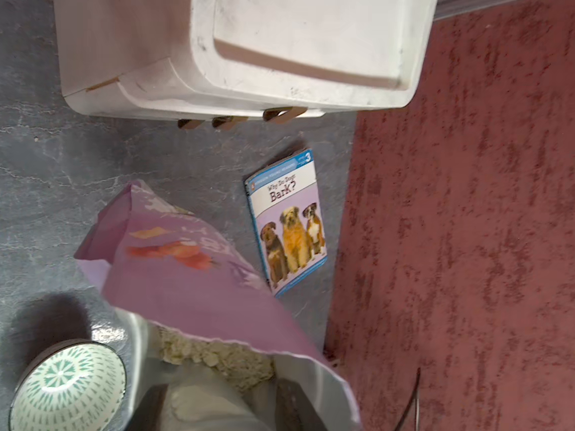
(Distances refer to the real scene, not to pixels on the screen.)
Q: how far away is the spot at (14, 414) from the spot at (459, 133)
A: 789 millimeters
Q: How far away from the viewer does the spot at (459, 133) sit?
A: 712 millimeters
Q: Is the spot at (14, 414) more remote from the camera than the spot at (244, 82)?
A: yes
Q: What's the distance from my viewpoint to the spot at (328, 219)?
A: 748 millimeters
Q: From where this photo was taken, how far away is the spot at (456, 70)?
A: 718 millimeters
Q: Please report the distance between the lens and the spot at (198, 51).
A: 172 millimeters
